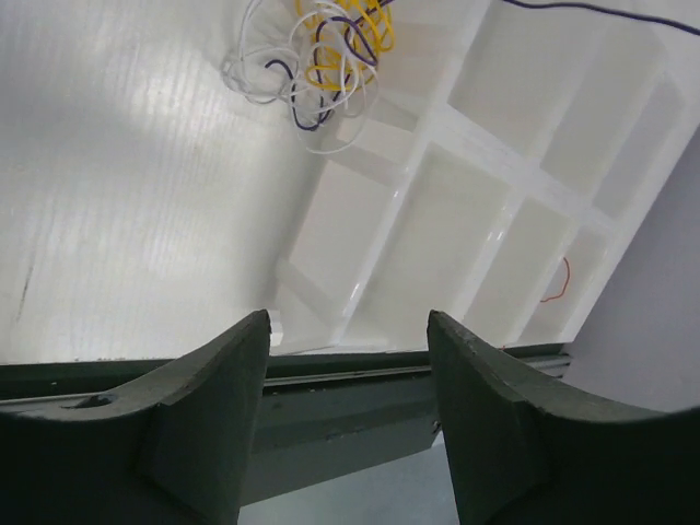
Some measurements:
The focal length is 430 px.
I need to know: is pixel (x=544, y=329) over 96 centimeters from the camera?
No

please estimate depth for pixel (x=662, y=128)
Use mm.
446 millimeters

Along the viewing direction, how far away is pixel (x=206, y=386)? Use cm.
8.4 centimeters

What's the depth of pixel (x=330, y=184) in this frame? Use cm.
28.2 centimeters

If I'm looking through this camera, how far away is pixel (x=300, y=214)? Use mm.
298 millimeters

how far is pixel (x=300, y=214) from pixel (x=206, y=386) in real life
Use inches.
8.8 inches

